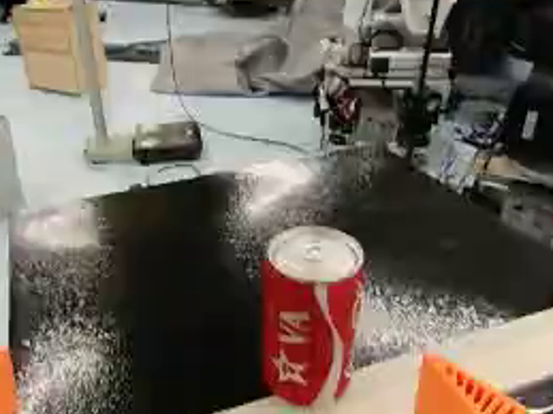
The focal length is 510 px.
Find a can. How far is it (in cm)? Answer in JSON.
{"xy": [310, 319], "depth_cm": 28.7}
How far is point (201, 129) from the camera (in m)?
2.96
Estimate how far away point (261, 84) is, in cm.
337.4
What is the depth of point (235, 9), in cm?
584.0
